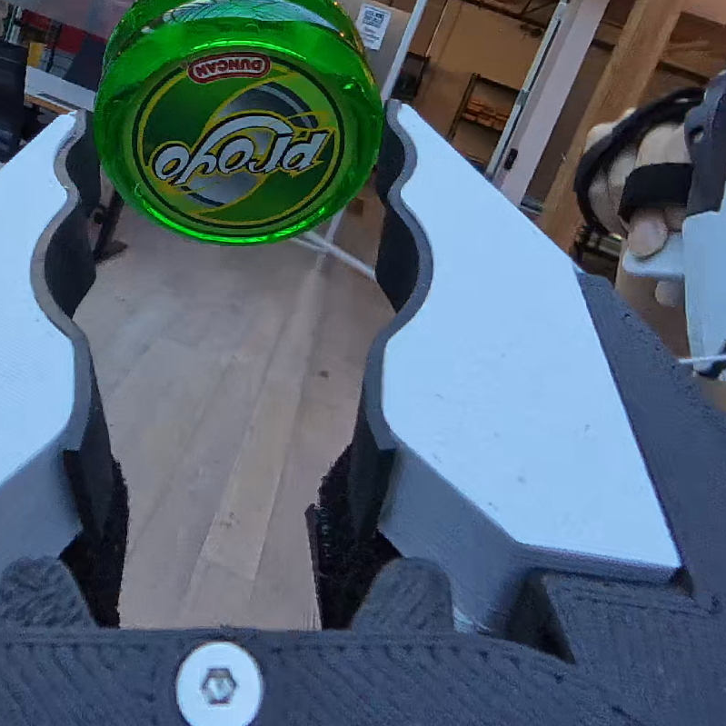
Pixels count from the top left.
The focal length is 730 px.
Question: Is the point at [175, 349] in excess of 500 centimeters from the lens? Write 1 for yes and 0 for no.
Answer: 0

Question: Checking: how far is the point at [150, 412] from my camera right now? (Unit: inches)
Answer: 102.9 inches

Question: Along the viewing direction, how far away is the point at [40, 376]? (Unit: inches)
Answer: 3.0 inches

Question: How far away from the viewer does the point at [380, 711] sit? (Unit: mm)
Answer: 57 millimeters

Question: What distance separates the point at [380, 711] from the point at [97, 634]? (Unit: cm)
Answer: 2.0 centimeters

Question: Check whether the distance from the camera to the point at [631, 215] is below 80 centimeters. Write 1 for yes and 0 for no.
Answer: 1

